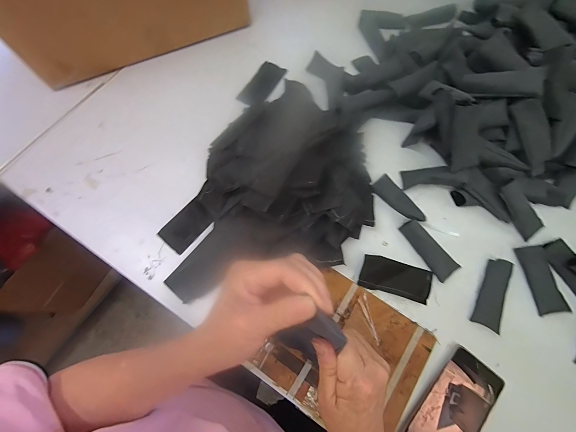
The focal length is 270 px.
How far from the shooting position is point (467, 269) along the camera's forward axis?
0.430 metres

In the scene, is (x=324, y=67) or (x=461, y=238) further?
(x=324, y=67)

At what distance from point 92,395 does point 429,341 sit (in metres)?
0.403

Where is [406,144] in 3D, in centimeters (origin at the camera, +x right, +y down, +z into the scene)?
(22.1, -13.4, 50.7)

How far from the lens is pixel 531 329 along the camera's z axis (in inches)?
15.79

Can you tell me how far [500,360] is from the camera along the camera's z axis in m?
0.392

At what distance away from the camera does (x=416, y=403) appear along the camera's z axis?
367mm

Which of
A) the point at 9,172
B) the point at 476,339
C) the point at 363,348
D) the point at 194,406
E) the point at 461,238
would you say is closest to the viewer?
the point at 363,348

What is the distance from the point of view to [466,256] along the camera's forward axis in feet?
1.438

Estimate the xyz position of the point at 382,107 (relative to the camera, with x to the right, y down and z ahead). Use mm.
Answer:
(180, -206, 517)

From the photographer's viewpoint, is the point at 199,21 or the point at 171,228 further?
the point at 199,21

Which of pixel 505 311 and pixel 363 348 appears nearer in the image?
pixel 363 348

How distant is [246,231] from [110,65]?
482 mm

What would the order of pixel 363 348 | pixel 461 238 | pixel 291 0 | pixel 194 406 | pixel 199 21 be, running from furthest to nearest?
1. pixel 291 0
2. pixel 199 21
3. pixel 461 238
4. pixel 194 406
5. pixel 363 348

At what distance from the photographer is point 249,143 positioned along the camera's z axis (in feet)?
1.551

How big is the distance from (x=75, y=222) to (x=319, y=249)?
16.35 inches

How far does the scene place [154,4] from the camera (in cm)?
53.4

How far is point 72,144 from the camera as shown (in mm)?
518

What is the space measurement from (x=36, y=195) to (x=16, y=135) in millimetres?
197

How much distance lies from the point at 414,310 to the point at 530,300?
179 mm

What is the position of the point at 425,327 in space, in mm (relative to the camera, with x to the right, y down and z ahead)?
(203, 165, 402)

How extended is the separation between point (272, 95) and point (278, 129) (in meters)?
0.113

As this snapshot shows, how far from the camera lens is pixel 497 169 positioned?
0.434 meters
